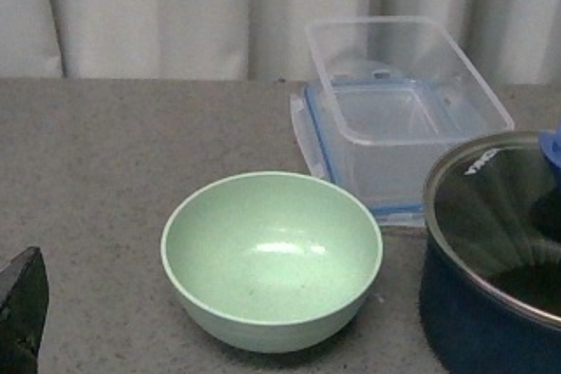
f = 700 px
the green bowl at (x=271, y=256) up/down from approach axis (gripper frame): Down 255 mm.
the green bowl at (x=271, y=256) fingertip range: 382 mm.
